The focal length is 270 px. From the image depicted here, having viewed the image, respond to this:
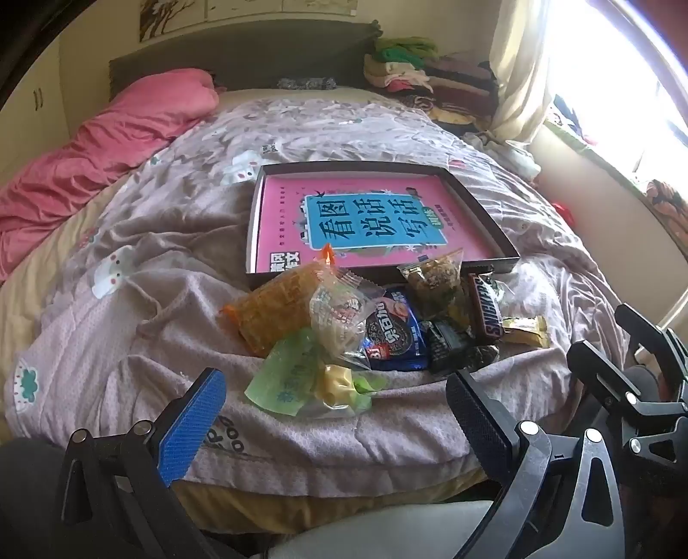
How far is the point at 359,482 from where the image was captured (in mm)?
162

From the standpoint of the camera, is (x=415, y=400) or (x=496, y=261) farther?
(x=496, y=261)

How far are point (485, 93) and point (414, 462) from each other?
2.166 metres

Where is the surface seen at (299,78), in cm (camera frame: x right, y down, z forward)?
(-27.4, -152.9, 140.6)

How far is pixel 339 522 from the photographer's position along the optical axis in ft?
0.530

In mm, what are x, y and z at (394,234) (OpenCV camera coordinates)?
(67, -72, 308)

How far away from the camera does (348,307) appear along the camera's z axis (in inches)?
6.74

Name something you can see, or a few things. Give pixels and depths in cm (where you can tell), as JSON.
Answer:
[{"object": "pink book", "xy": [356, 224], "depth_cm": 31.6}, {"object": "green packet", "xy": [292, 374], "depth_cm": 19.3}, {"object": "blue packet", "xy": [394, 333], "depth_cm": 21.1}, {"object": "clear packet", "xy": [338, 318]}, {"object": "shallow dark box", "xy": [477, 206], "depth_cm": 33.2}, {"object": "orange packet", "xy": [280, 308], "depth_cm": 19.5}]

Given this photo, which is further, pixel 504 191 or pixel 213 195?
pixel 504 191

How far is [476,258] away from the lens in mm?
295

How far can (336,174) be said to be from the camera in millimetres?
385

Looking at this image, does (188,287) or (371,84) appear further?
(371,84)

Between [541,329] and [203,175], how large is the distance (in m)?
0.527

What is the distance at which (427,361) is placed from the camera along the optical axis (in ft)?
0.679

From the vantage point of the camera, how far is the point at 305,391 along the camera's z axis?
17.9 cm

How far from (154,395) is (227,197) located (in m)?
0.260

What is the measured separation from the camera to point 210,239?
0.279 metres

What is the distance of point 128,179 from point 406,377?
62.1 centimetres
